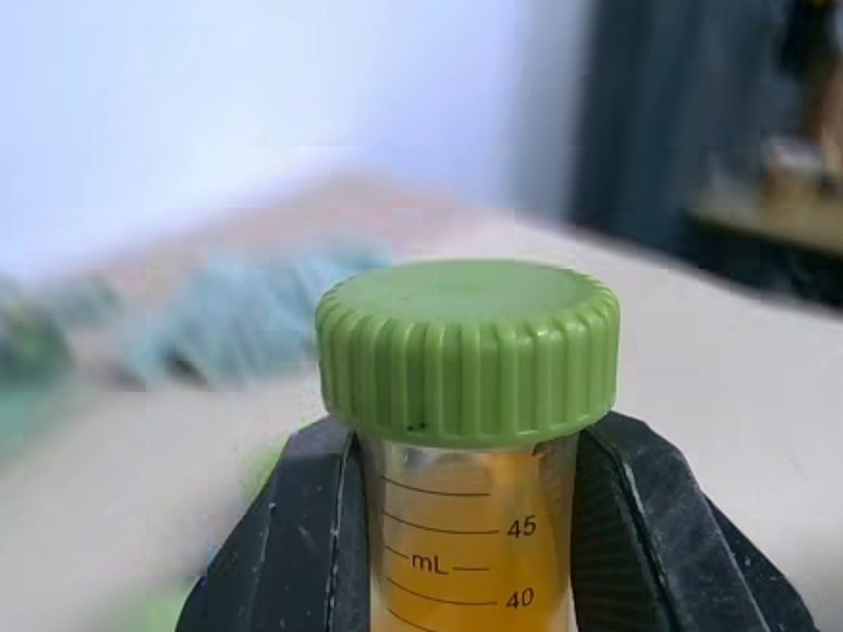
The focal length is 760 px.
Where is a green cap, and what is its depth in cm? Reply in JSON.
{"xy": [488, 352], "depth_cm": 7.0}
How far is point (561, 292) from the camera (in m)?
0.08
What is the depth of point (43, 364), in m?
0.48
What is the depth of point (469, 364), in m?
0.07
